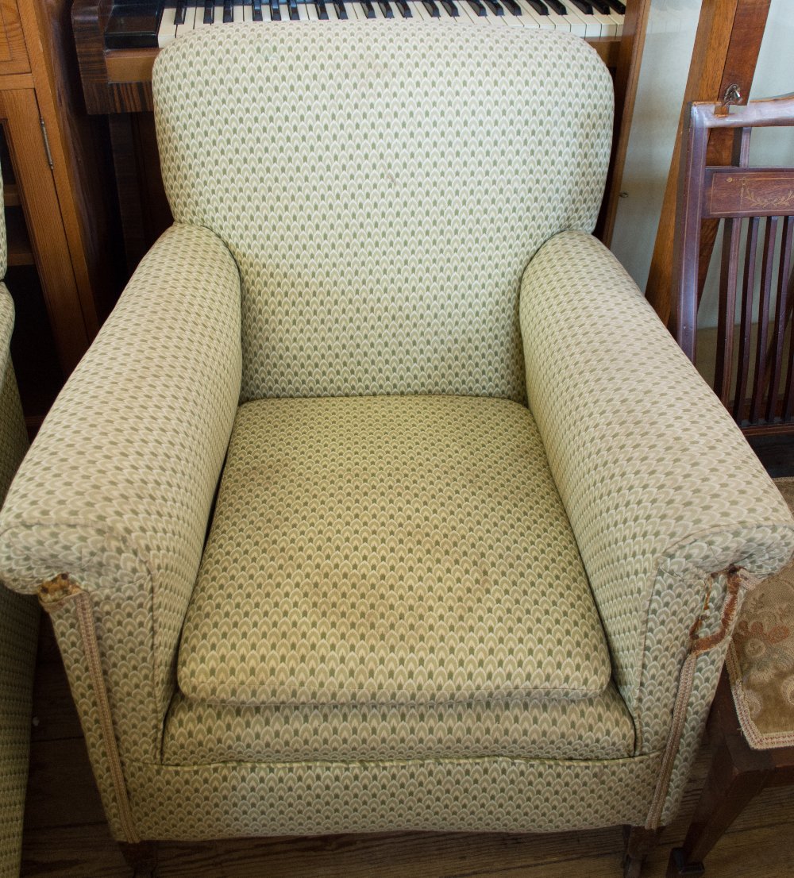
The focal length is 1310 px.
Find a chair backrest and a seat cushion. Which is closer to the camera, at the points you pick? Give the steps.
Chair backrest: at (381, 190), depth ~ 182.7 cm
Seat cushion: at (398, 731), depth ~ 151.7 cm
Depths: 151.7 < 182.7
Closer to the camera: seat cushion
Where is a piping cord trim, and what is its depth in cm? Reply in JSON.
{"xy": [688, 678], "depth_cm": 149.6}
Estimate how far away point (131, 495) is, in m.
1.410
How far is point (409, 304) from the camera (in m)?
1.879
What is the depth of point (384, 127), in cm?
179.7
